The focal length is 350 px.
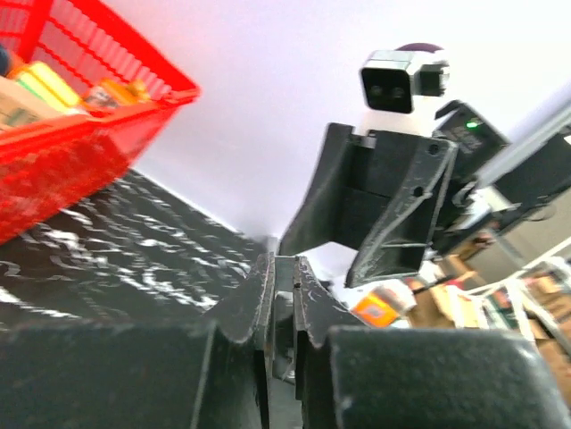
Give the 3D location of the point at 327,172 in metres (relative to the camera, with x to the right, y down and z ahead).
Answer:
(0.032, -0.036, 0.274)

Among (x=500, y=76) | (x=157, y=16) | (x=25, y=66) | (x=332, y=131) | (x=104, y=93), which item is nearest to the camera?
(x=332, y=131)

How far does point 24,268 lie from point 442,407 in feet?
1.806

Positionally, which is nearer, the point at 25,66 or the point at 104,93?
the point at 25,66

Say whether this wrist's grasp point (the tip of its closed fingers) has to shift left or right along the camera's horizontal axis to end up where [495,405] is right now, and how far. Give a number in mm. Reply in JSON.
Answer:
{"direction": "right", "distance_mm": 20}

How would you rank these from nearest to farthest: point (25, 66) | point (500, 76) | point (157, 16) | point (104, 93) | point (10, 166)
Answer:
point (10, 166) → point (25, 66) → point (104, 93) → point (157, 16) → point (500, 76)

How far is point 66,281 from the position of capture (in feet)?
1.556

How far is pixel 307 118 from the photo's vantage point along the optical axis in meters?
0.763

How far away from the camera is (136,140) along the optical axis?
558mm

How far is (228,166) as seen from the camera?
820 millimetres

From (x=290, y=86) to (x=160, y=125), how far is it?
0.283m

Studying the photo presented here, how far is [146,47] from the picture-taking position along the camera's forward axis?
60.5 cm

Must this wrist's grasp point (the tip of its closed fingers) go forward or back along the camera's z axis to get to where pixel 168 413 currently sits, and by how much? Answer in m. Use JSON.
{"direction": "back", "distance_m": 0.111}

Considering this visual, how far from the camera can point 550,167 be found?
0.911 meters

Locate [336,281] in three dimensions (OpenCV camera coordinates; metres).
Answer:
(0.145, 0.185, 1.008)

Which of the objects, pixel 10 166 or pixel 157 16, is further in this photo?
pixel 157 16

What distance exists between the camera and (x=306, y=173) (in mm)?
846

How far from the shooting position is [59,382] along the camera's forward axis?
3.0 cm

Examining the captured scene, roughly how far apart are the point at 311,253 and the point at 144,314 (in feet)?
1.822

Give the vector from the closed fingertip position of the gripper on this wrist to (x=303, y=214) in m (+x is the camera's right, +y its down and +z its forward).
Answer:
(0.014, -0.022, 0.106)

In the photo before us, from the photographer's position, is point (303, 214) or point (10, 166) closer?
point (303, 214)

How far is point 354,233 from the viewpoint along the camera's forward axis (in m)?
0.295

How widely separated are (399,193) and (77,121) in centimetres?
32.0

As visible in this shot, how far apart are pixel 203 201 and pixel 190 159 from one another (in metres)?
0.103

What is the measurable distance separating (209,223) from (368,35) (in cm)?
50.9

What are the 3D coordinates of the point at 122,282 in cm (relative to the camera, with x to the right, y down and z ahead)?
(-25.2, 10.0, 53.1)

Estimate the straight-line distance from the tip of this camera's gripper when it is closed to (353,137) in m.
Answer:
0.170
